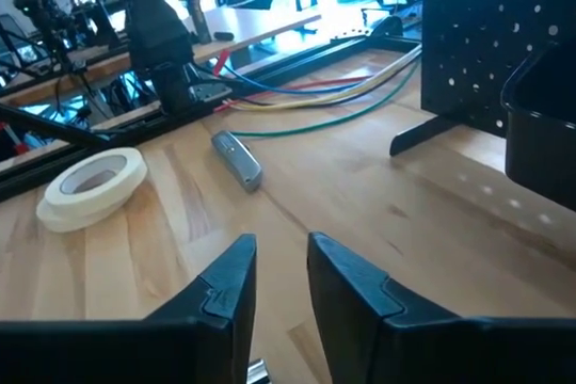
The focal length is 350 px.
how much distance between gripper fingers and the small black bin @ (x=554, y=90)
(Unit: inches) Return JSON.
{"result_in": 5.7}
